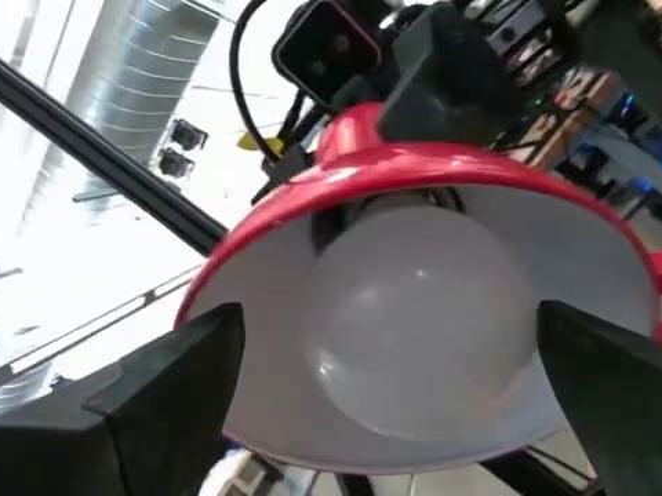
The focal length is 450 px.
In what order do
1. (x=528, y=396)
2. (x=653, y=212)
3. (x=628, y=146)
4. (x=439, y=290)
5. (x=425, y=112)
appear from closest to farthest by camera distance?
(x=439, y=290), (x=528, y=396), (x=425, y=112), (x=628, y=146), (x=653, y=212)

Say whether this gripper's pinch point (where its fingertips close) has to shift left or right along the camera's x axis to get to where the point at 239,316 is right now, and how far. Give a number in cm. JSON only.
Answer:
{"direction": "left", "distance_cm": 3.7}

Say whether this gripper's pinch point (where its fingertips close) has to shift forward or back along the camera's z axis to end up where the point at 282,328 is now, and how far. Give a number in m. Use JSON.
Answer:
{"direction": "forward", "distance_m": 0.032}

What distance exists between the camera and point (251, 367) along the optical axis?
0.143 m

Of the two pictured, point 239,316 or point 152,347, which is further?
point 239,316

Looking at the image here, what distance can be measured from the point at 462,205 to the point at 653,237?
2.402 m

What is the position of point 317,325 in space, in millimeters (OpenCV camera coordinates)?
(-3, 18, 106)

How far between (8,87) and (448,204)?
0.682 metres

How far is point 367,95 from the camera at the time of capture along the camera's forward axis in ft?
0.756

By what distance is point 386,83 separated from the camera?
226 mm

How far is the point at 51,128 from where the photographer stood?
1.897ft

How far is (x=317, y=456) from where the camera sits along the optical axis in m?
0.155

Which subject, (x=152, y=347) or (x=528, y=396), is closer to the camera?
(x=152, y=347)

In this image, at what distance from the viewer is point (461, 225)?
99 mm

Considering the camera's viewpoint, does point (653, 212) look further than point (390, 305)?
Yes

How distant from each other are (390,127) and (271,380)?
0.097 metres

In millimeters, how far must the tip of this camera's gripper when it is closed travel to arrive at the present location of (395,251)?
20

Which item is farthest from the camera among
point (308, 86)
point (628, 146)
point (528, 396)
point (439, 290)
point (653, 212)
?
point (653, 212)

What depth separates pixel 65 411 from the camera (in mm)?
60

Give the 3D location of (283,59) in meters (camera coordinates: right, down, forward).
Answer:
(-0.025, -0.100, 0.239)

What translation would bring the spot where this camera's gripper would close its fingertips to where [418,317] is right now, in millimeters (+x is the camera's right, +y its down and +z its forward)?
(3, -3, -10)

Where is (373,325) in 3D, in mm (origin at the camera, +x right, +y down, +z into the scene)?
(10, 17, 100)

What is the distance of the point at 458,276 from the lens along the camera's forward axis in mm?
97

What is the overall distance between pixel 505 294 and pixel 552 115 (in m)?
1.930

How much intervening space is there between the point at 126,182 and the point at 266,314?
484 millimetres

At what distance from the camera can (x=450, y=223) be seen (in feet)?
0.326
